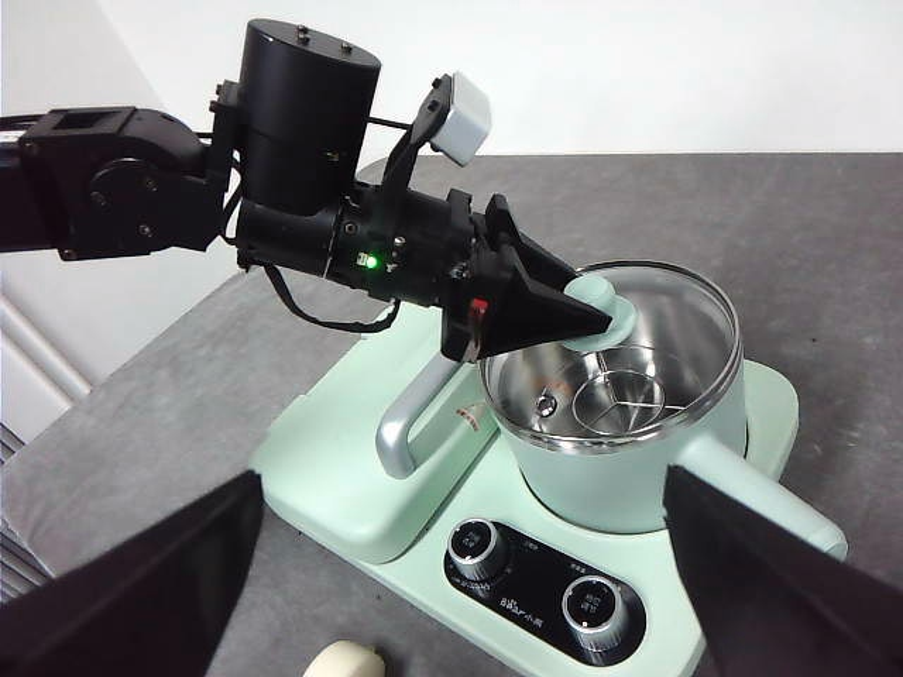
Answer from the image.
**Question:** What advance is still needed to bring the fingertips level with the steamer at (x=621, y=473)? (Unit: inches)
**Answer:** 7.6

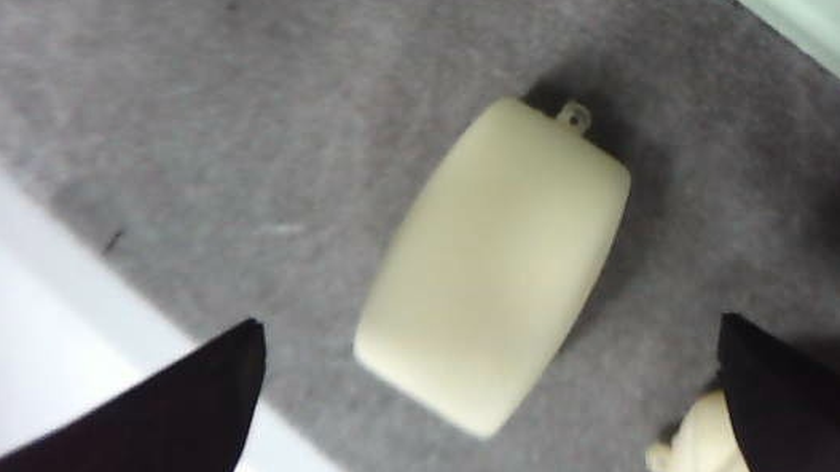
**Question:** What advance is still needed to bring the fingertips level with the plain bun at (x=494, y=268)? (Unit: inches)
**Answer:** 0.3

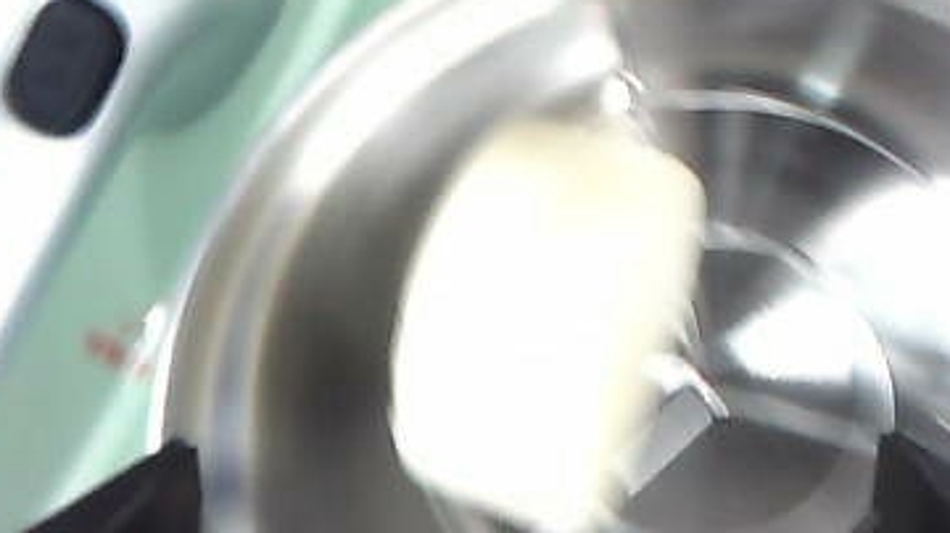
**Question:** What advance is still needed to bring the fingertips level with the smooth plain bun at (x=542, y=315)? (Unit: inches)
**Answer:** 2.1

